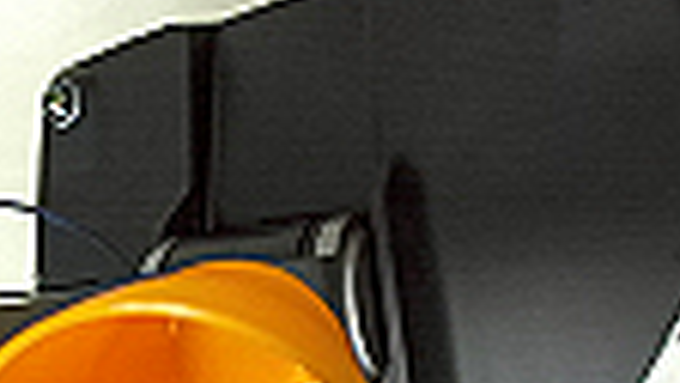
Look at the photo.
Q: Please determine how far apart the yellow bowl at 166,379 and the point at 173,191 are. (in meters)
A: I get 0.394 meters.
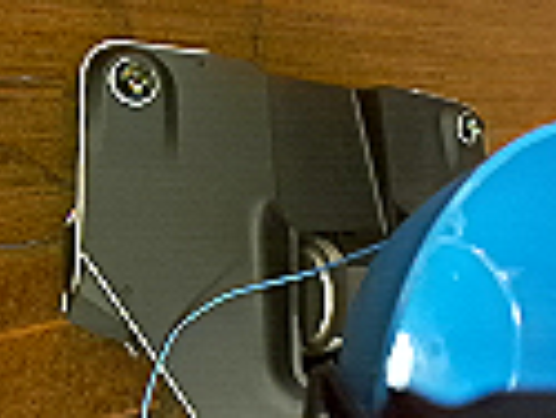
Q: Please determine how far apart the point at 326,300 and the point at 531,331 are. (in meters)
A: I get 0.248 meters.
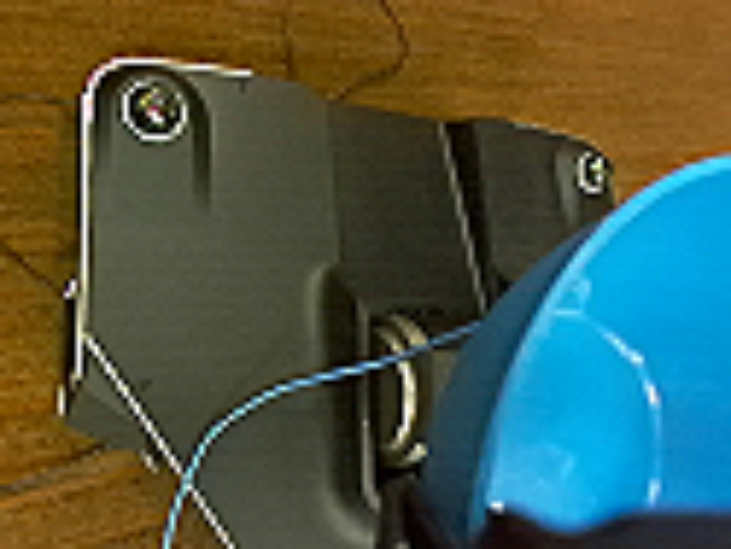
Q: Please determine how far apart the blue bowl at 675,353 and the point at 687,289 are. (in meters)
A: I get 0.025 meters.
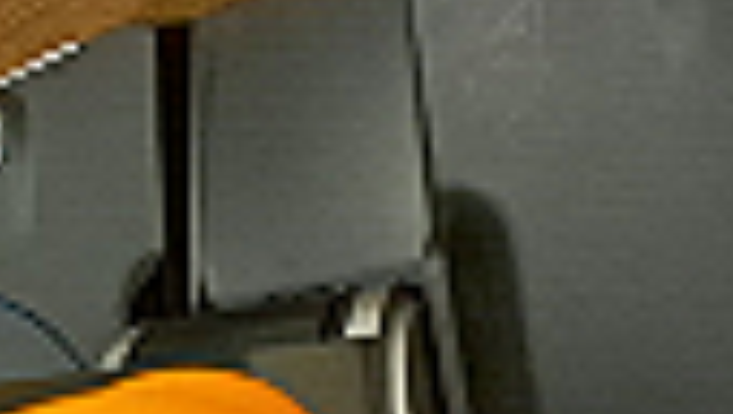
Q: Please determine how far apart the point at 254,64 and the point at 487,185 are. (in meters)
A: I get 0.224 meters.
